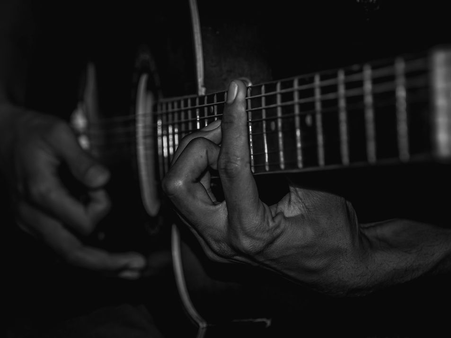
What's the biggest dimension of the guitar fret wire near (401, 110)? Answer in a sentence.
The real-world length of the guitar fret wire near (401, 110) comes to approximately 4.5 cm.
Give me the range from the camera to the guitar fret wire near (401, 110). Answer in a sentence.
The range from the camera to the guitar fret wire near (401, 110) is 24.6 cm.
